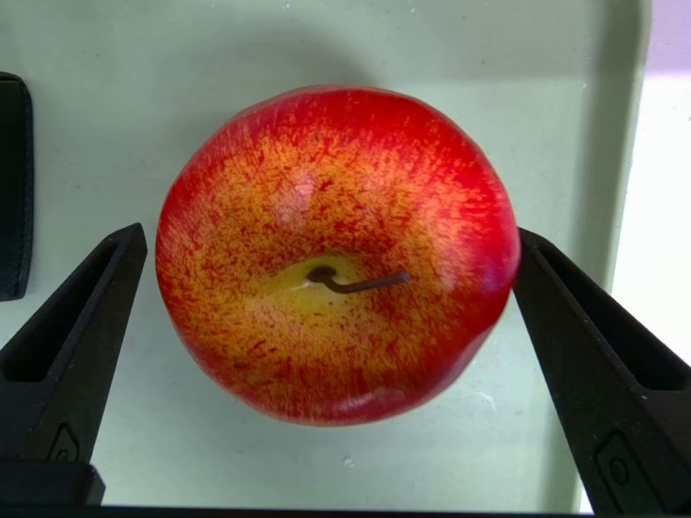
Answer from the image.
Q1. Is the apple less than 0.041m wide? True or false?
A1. false

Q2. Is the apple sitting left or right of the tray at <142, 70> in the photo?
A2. right

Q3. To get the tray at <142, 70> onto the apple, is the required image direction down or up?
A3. down

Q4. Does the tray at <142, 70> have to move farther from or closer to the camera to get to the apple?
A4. closer

